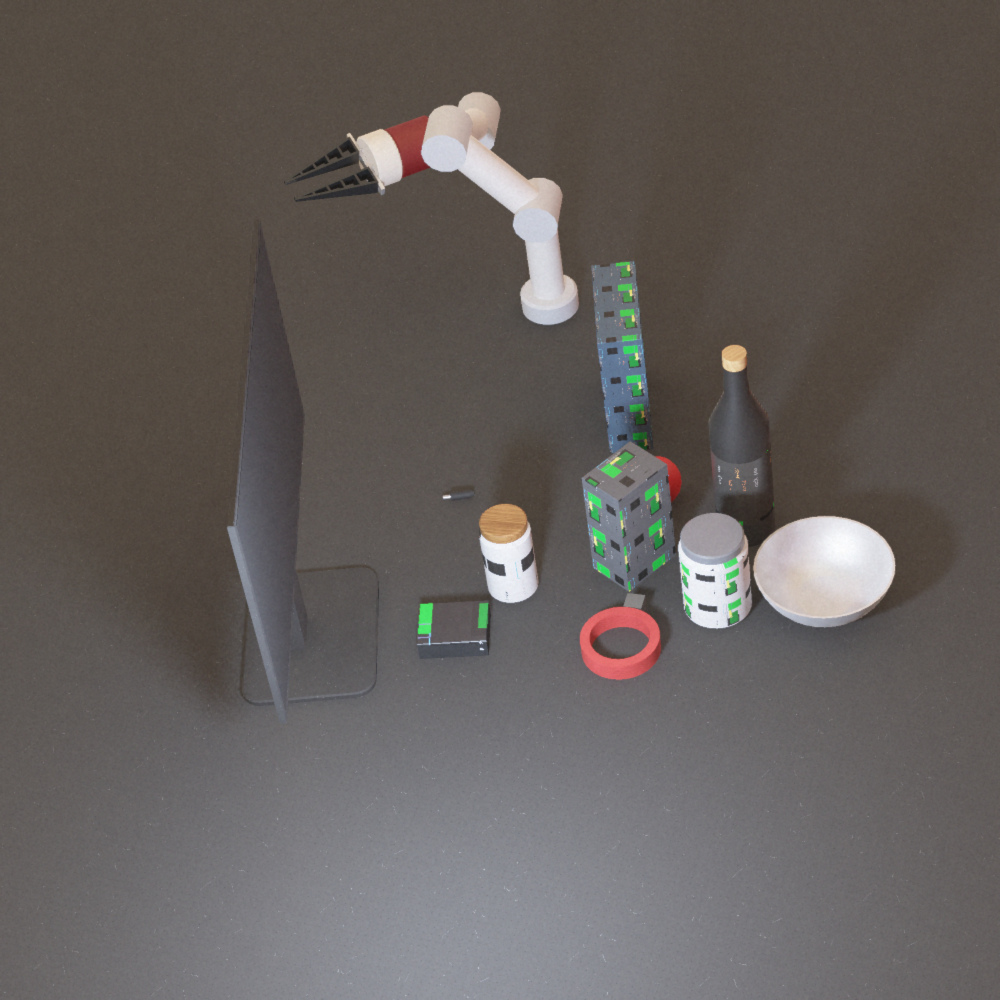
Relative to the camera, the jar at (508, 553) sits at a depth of 10.6 feet.
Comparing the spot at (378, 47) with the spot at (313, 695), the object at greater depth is the spot at (378, 47).
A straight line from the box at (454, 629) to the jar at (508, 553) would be 0.4 feet long.
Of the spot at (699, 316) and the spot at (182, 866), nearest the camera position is the spot at (182, 866).
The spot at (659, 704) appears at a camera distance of 10.3 feet.
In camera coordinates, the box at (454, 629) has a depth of 10.6 feet.
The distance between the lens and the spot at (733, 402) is 10.4 feet.
